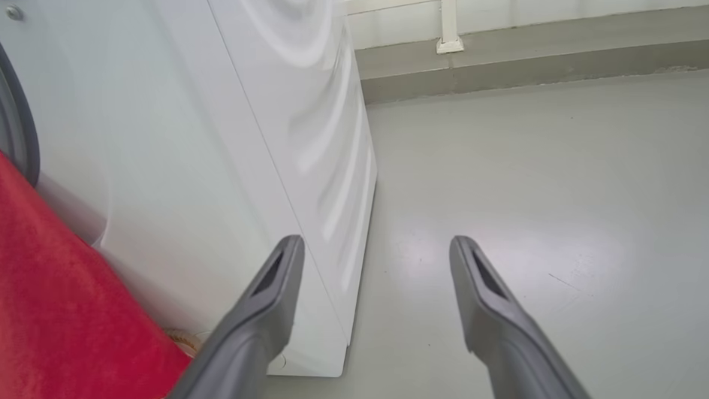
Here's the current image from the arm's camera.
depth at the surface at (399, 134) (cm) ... 87
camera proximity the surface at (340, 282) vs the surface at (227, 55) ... surface at (227, 55)
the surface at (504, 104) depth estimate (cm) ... 87
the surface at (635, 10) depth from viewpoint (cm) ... 97
